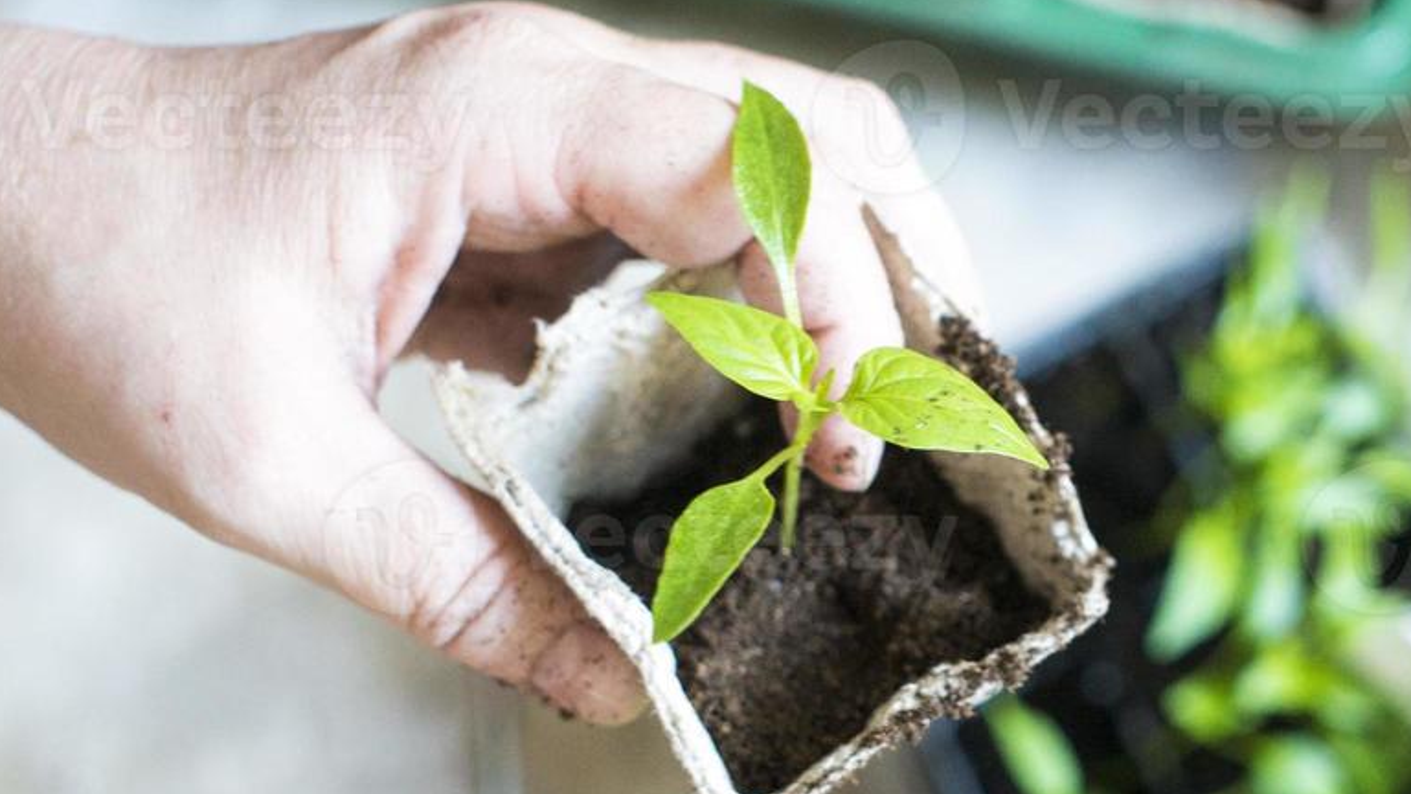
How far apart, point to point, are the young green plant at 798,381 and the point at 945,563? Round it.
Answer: 4 cm
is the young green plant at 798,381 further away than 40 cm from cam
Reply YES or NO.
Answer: NO
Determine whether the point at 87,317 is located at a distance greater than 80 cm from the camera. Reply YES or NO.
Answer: NO
